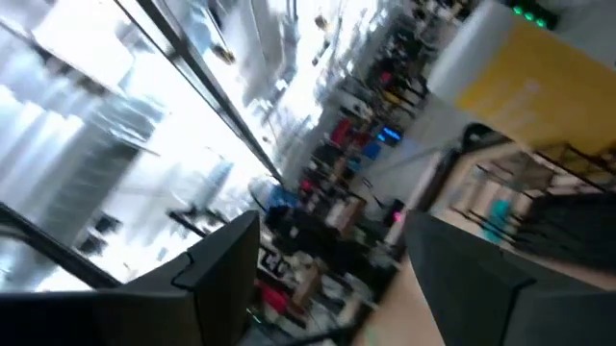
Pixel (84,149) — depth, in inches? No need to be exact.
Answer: The camera sees pixel (84,149) at a depth of 94 in.
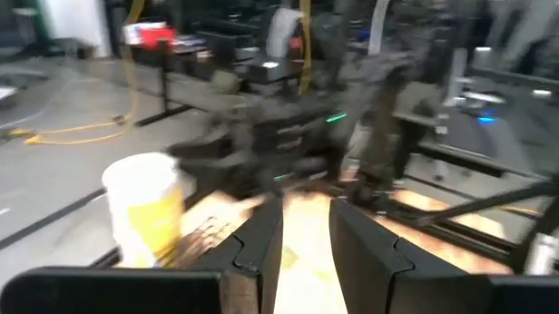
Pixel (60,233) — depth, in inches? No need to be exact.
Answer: The camera sees pixel (60,233) at a depth of 64 in.
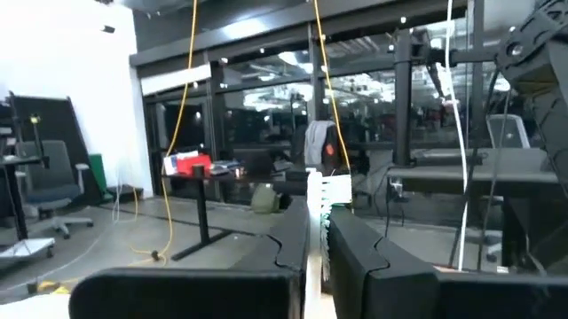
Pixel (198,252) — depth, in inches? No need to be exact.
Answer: The camera sees pixel (198,252) at a depth of 104 in.
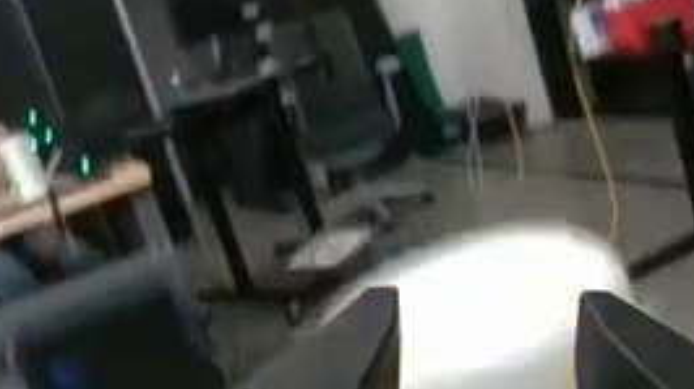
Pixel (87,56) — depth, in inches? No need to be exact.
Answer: The camera sees pixel (87,56) at a depth of 157 in.
